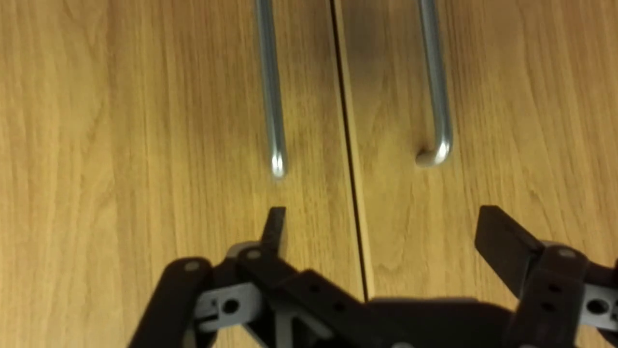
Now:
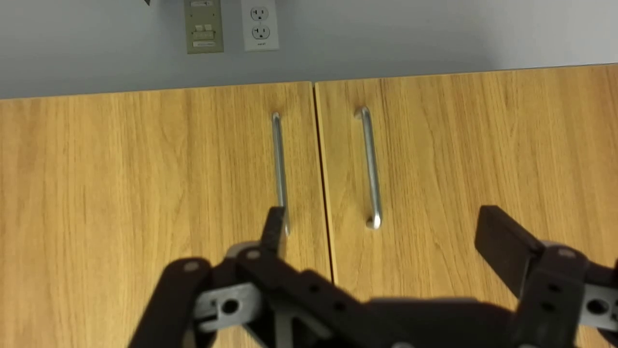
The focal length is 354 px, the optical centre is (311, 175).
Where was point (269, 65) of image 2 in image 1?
out of view
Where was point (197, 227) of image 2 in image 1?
[127, 165]
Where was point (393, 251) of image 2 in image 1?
[461, 204]
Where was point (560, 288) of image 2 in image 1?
on the gripper
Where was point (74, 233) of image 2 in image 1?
out of view
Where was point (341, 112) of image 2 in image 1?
out of view
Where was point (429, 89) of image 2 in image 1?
out of view
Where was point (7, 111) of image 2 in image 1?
out of view
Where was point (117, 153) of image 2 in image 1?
out of view
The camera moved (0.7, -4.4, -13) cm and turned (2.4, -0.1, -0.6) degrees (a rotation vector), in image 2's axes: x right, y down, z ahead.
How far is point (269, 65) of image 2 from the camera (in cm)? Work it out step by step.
Same point in image 1: out of view, so can't triangulate
Depth ≈ 72.9 cm
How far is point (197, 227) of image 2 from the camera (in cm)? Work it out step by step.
Same point in image 1: (127, 165)
Lens distortion: small
Corrected for the turn = (127, 165) rotated by (-2.4, 0.1, 0.6) degrees = (128, 178)
Disparity in x = 128 - 197 = -69 px
Pixels from centre = 128 - 311 = -183 px
Depth = (focal length · move right - pixels from centre · move ahead) / disparity = (354 · 0.7 - (-183) · (-13)) / (-69) = (247.8 - 2379) / (-69) = -2131.2 / (-69) = 30.9 cm
